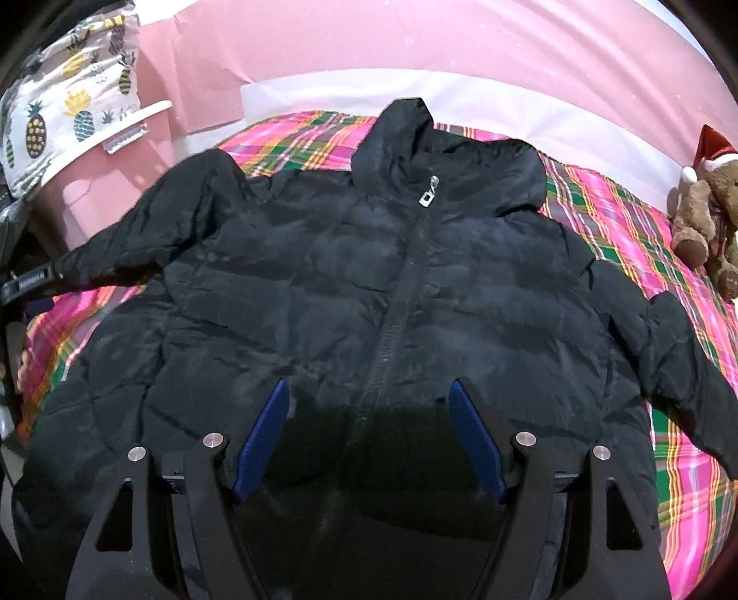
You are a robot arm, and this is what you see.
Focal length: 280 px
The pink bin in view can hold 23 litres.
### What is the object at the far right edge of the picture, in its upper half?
It is a brown teddy bear wearing a red and white hat.

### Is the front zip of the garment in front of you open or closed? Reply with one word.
Closed

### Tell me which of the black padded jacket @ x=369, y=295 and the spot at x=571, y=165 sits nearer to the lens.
black padded jacket @ x=369, y=295

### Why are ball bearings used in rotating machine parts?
They reduce friction between the moving parts so that they turn smoothly and wear less.

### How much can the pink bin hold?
The pink bin can hold 23 litres.

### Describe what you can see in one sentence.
A black padded jacket is spread out on a bright pink plaid cloth, with a gripper's two blue-padded fingers in front of it and a pink bin and a soft toy at the sides.

